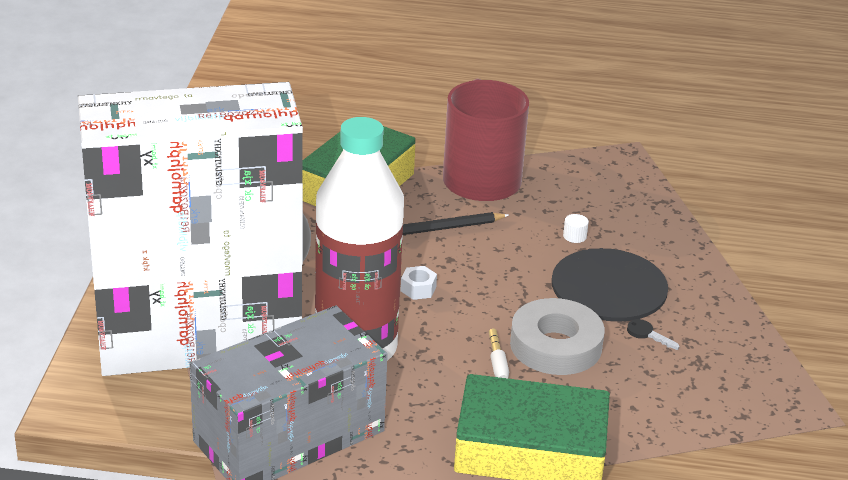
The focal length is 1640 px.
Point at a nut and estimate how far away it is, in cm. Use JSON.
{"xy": [418, 282], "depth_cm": 130.7}
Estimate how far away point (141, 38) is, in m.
3.278
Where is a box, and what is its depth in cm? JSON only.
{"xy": [288, 396], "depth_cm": 109.9}
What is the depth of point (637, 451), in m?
1.175
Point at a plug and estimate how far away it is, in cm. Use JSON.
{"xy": [498, 356], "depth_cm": 123.8}
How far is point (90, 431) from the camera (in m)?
1.167
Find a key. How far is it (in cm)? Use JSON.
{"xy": [647, 331], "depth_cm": 128.4}
